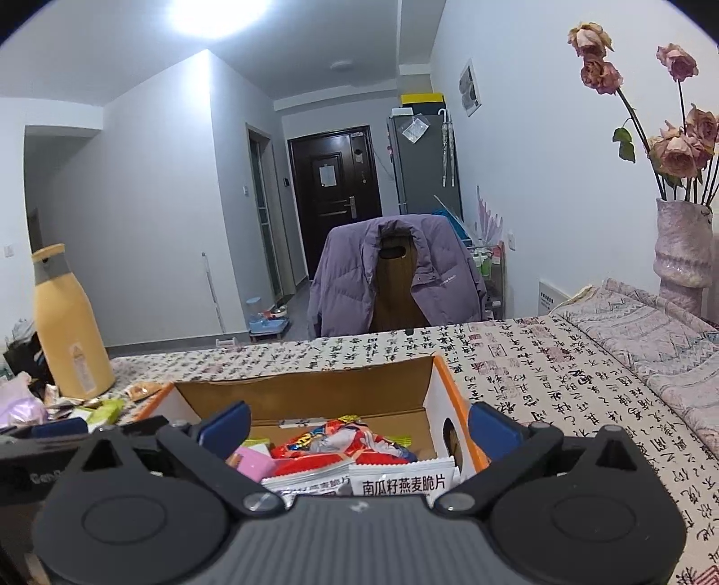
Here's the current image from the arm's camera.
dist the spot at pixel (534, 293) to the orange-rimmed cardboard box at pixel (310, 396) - 1.45 metres
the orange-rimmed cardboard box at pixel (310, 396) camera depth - 0.37 metres
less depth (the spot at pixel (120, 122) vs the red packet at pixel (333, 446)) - the red packet at pixel (333, 446)
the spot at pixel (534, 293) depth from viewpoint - 1.48 metres
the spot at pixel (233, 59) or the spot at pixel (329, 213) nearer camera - the spot at pixel (233, 59)
